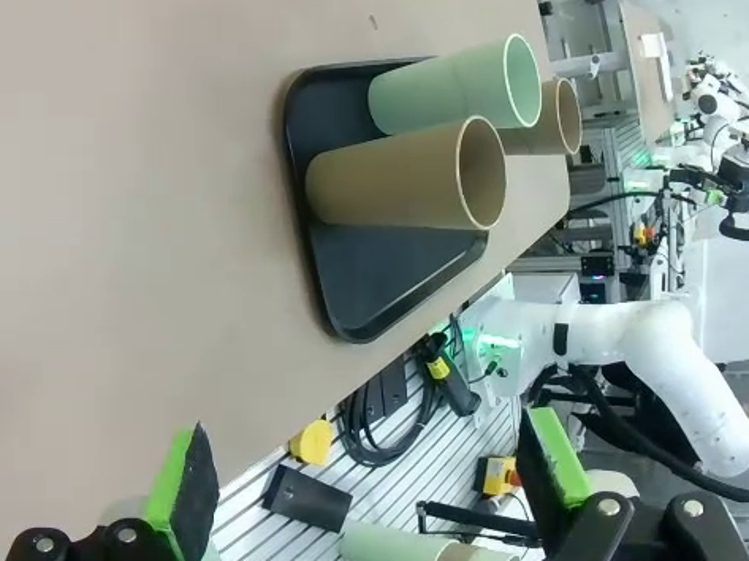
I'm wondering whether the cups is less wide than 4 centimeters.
No.
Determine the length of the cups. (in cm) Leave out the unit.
16.8
